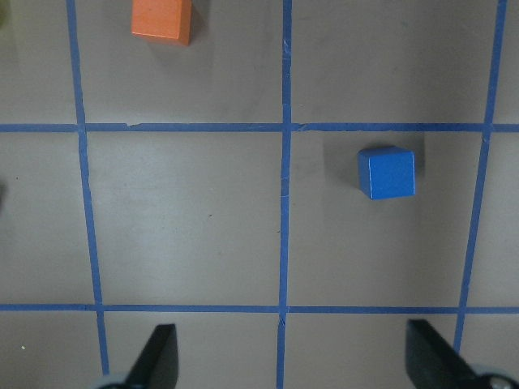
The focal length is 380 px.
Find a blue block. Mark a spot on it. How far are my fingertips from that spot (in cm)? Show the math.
Where the fingertips would meet: at (288, 330), depth: about 16.0 cm
Blue block: at (386, 168), depth: about 41.0 cm
Ahead = object depth - fingertip depth = 41.0 - 16.0 = 25.0 cm
Right of the fingertips: about 12.4 cm
Down from the fingertips: about -8.6 cm
Total distance = sqrt(ahead^2 + right^2 + down^2) = sqrt(25.0^2 + 12.4^2 + (-8.6)^2) = 29.2 cm
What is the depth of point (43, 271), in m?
0.496
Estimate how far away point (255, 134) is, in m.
0.452
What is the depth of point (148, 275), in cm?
49.6
